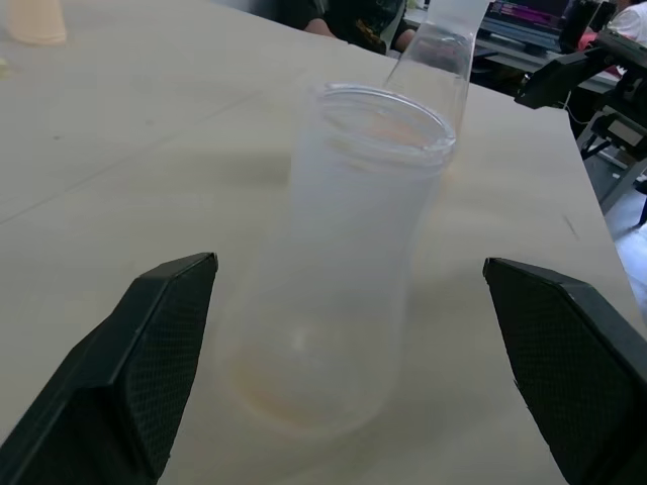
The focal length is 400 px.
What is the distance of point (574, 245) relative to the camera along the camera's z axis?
13.79 inches

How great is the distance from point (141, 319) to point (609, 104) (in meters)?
0.313

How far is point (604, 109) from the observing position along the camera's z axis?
0.266 meters

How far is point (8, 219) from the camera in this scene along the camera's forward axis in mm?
227

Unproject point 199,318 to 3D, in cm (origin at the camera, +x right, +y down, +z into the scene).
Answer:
(-2.7, 1.6, 8.6)

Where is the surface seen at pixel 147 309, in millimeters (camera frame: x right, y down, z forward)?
(-29, 11, 66)

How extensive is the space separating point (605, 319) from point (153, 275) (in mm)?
81

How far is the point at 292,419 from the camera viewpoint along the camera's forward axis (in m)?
0.167

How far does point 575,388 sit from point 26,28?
1.881 ft

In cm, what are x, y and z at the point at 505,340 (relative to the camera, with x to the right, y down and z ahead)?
(4.2, 2.2, 9.1)

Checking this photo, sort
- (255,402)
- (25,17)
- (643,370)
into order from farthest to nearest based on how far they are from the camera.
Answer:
1. (25,17)
2. (255,402)
3. (643,370)

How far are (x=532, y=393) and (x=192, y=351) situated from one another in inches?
2.70

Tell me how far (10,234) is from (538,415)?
10.31 inches

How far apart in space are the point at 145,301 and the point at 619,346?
0.077 meters

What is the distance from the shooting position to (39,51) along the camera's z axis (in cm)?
41.5

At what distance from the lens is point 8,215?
230 millimetres

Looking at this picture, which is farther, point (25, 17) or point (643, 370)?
point (25, 17)

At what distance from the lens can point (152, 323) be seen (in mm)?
64

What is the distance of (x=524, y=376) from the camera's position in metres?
0.082

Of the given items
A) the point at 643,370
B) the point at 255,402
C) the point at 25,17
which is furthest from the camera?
the point at 25,17

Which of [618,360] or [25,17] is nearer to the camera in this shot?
[618,360]

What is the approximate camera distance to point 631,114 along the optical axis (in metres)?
0.256

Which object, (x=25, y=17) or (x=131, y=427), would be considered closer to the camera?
(x=131, y=427)
